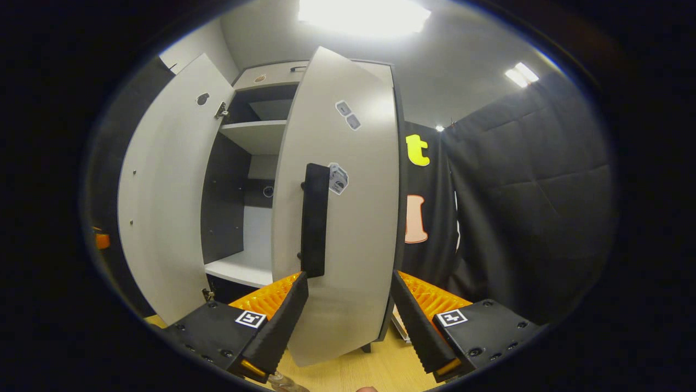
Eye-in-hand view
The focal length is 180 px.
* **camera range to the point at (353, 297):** 282 millimeters
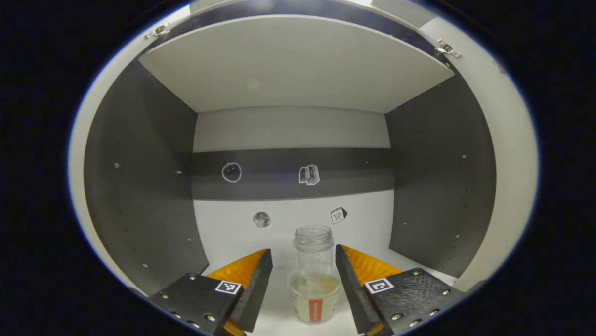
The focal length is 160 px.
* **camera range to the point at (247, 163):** 345 millimeters
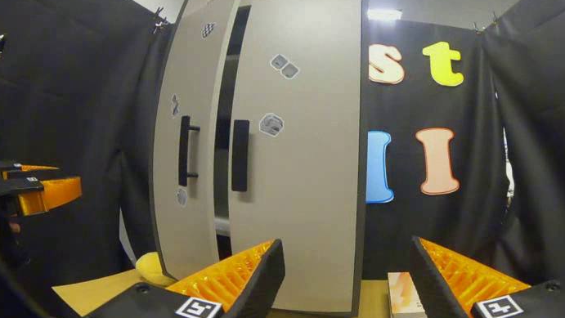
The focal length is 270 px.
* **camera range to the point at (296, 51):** 440 millimeters
